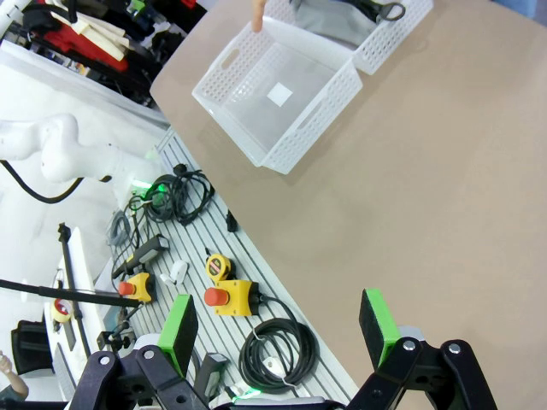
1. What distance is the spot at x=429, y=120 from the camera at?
Roughly 0.381 m.
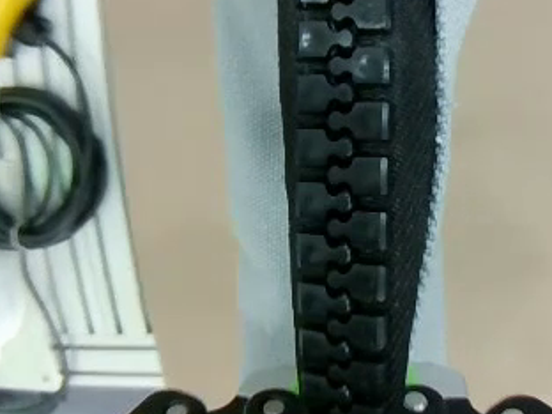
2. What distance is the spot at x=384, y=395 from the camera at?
Roughly 0.093 m.
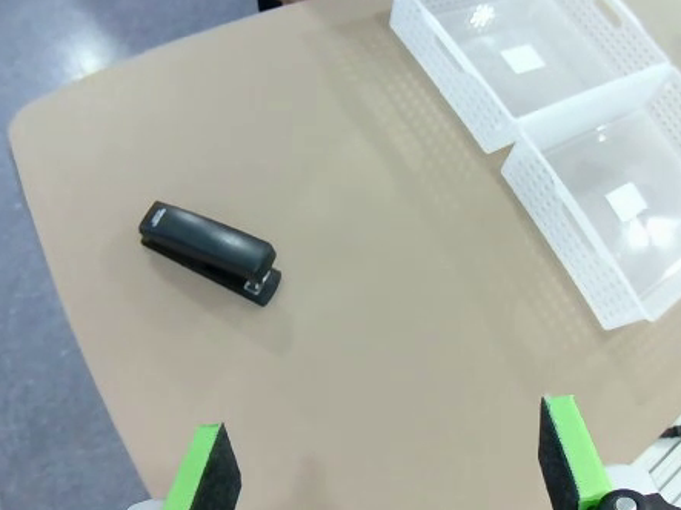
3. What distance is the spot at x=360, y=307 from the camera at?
Roughly 0.468 m.
